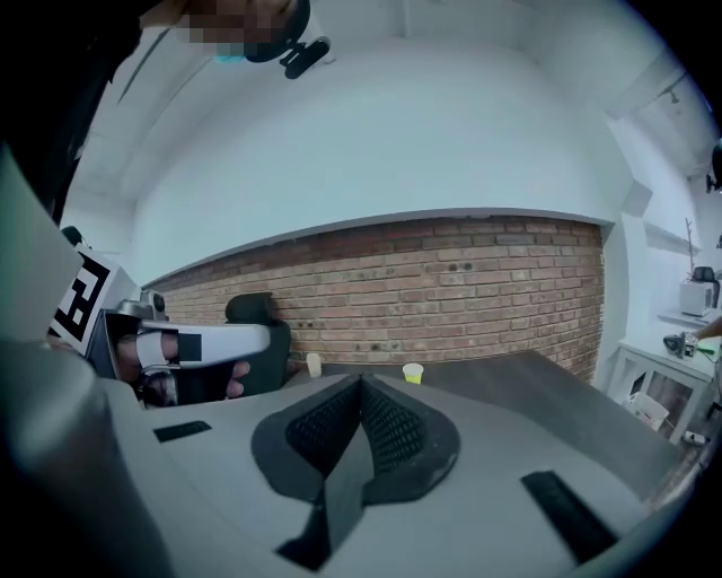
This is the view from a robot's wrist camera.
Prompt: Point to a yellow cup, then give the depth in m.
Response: <413, 373>, 0.537 metres

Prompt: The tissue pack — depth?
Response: Not in frame.

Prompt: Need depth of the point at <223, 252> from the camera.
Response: 0.802 metres.

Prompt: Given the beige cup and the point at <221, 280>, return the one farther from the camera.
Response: The point at <221, 280>.

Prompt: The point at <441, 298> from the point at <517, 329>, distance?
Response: 0.411 metres.

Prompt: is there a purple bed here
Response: No.

